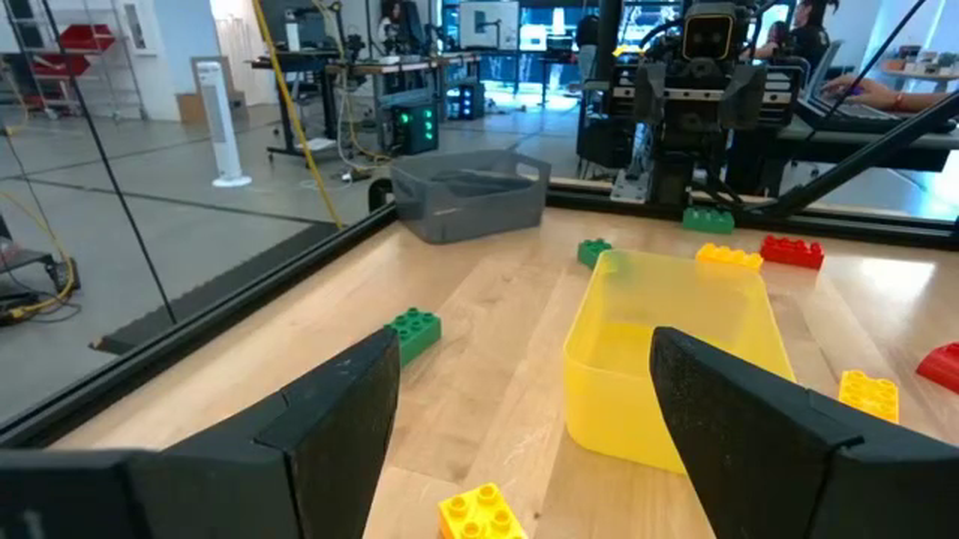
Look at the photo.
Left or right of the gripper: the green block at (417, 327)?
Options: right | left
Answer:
left
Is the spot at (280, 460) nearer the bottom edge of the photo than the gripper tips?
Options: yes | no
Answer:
yes
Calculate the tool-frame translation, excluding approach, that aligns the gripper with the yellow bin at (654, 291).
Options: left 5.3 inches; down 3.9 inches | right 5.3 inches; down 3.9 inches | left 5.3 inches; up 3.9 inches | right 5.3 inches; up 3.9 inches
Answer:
right 5.3 inches; down 3.9 inches
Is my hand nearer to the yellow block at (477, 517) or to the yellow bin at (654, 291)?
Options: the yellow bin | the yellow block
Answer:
the yellow block
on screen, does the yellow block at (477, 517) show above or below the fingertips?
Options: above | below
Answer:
below
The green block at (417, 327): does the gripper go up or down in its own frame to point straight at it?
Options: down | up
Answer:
down
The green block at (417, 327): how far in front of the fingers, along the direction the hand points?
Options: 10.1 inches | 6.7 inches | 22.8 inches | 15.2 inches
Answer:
10.1 inches
